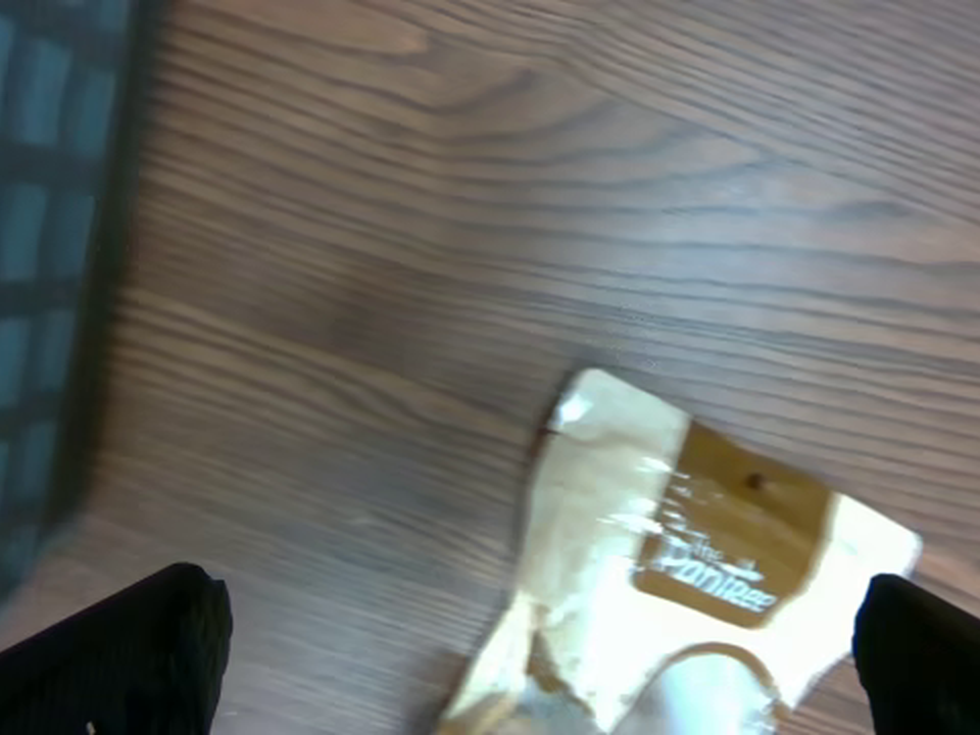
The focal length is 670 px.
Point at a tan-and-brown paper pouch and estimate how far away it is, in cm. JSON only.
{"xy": [701, 564], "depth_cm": 23.6}
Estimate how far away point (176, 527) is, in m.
0.264
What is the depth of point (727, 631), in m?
0.249
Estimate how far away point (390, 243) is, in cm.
24.6
